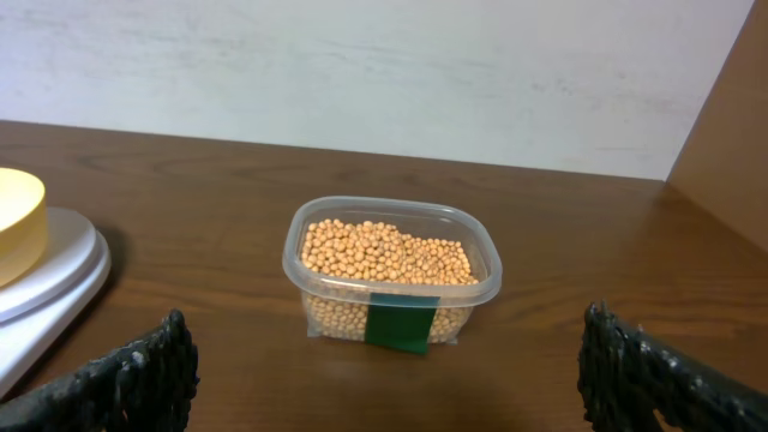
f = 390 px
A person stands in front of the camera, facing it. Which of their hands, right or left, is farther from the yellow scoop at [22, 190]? Left.
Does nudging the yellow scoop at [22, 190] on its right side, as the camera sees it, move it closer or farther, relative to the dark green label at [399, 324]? Farther.
